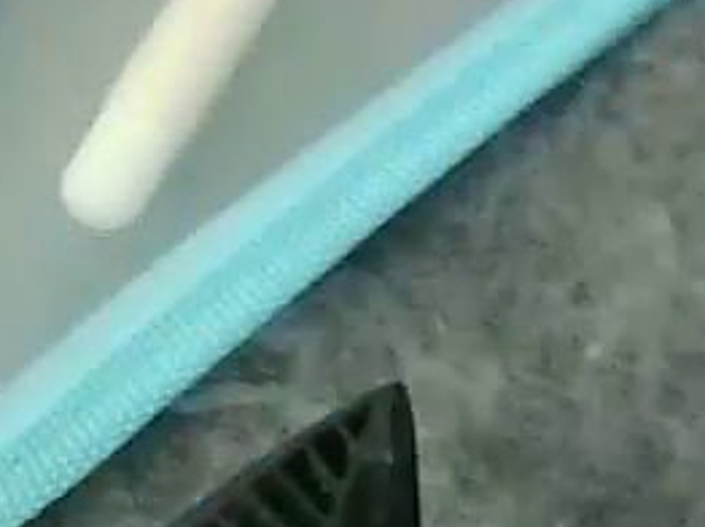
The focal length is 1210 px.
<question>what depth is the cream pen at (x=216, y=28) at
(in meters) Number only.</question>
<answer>0.178</answer>
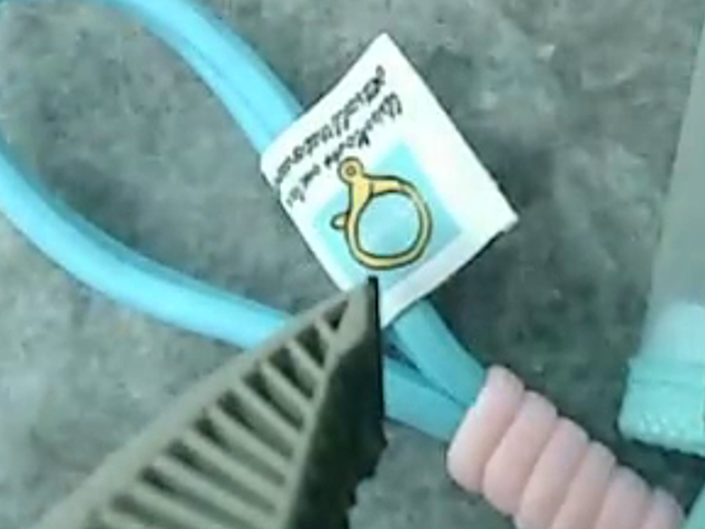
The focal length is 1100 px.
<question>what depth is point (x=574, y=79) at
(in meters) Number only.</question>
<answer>0.161</answer>
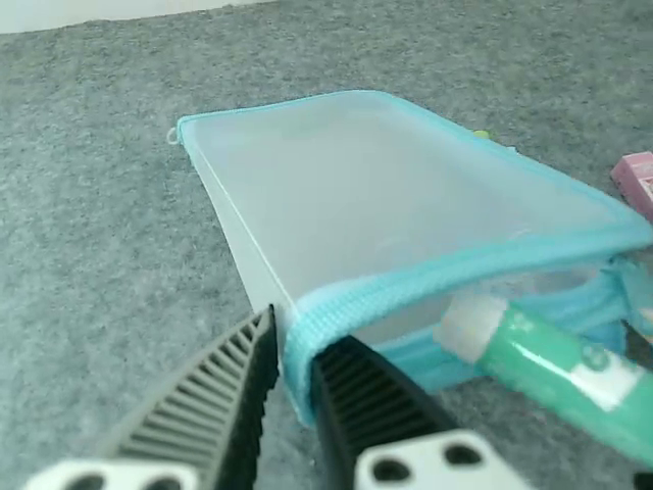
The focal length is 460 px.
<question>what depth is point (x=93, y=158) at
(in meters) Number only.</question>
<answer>0.286</answer>
